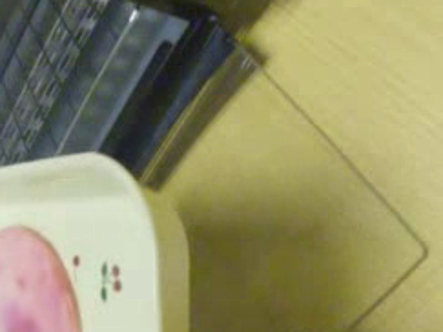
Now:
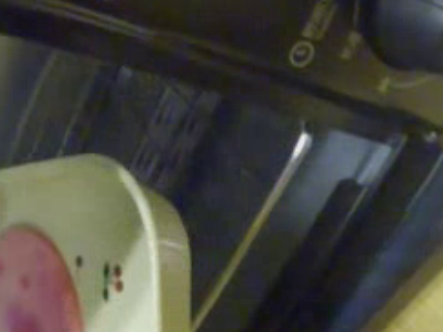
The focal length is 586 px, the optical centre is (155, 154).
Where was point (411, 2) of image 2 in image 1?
out of view
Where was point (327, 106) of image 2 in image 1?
out of view
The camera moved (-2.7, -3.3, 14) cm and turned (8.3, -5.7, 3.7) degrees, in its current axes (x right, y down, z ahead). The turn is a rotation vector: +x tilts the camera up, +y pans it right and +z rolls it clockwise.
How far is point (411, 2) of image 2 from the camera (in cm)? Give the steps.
In image 1: out of view, so can't triangulate
Depth ~ 11.0 cm
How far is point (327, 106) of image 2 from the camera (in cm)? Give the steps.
In image 1: out of view, so can't triangulate
Depth ~ 13.3 cm
